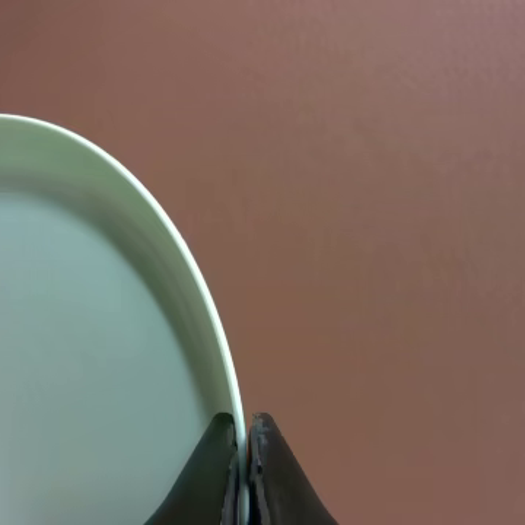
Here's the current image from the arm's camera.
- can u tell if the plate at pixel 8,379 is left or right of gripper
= left
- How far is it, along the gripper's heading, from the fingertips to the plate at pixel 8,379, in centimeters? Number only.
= 2.4
